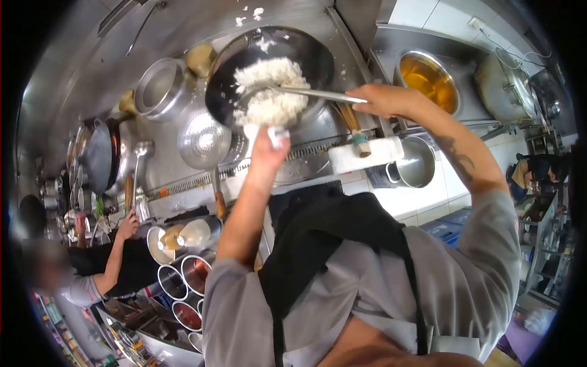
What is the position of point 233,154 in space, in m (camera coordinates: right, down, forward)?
(-0.267, -0.141, 0.768)

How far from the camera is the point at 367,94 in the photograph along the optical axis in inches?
12.20

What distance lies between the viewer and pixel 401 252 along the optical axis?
0.214 meters

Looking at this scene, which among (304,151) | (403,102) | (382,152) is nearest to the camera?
(403,102)

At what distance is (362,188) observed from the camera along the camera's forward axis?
1411 mm

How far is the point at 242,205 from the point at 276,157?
0.413 feet

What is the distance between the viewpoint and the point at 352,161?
64.5cm

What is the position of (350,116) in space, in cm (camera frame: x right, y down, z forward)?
(20.9, -26.7, 65.9)

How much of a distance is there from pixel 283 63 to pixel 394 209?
4.795 feet

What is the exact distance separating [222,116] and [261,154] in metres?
0.315

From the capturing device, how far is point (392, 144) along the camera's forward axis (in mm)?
634

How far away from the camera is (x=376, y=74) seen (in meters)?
0.643

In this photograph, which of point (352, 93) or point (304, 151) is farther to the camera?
point (304, 151)

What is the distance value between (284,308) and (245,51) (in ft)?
2.655

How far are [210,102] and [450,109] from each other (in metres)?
0.886

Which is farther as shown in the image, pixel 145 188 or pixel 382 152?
pixel 145 188

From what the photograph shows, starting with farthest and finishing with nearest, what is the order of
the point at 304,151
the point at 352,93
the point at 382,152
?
the point at 304,151
the point at 382,152
the point at 352,93

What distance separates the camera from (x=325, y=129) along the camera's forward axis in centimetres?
74.7

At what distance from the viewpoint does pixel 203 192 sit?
71.3 cm

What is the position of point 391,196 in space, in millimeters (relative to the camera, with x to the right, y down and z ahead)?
(833, 84, 1486)

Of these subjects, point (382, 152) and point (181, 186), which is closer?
point (382, 152)

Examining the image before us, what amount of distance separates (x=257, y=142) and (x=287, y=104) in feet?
0.670

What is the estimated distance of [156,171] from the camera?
799 millimetres
